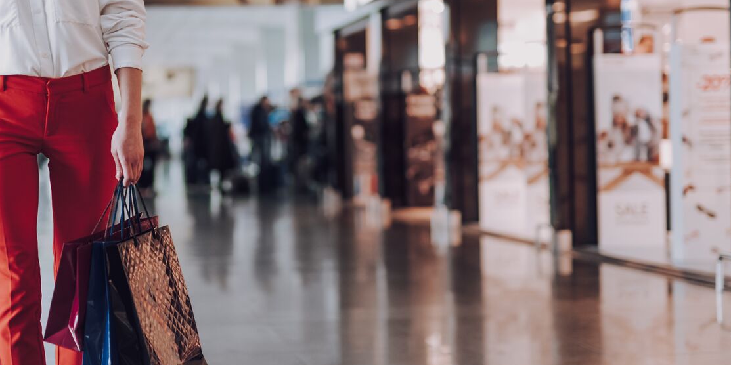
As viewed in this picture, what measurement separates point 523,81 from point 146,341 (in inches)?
356

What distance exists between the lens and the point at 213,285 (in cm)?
687

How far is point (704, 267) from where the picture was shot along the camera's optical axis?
7517mm

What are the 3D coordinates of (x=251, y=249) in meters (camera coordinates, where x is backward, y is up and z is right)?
(-9.24, -0.54, -0.92)

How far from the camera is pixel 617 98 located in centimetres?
889

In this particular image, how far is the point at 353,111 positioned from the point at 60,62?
13449mm

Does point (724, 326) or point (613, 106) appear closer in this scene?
point (724, 326)

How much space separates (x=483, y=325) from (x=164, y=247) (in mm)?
3020

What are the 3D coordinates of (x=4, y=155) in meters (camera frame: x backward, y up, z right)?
(-2.32, 0.06, -0.74)

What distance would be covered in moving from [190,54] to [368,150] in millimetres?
33124

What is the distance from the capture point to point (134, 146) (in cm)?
233

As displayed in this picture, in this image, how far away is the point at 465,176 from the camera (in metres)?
11.8

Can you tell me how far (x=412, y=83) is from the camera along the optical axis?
13639 mm

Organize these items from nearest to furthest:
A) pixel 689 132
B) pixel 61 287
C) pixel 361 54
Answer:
pixel 61 287 → pixel 689 132 → pixel 361 54

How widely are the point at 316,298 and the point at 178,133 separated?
166ft

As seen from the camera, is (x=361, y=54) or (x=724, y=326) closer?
(x=724, y=326)

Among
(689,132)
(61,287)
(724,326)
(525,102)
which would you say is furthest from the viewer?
(525,102)

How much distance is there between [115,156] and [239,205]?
13.6m

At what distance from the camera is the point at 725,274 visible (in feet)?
23.1

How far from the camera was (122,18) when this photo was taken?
2419 mm

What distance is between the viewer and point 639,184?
8974 millimetres

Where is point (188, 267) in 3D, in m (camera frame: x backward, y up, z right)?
(-7.91, -0.59, -1.23)

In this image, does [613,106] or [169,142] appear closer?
[613,106]
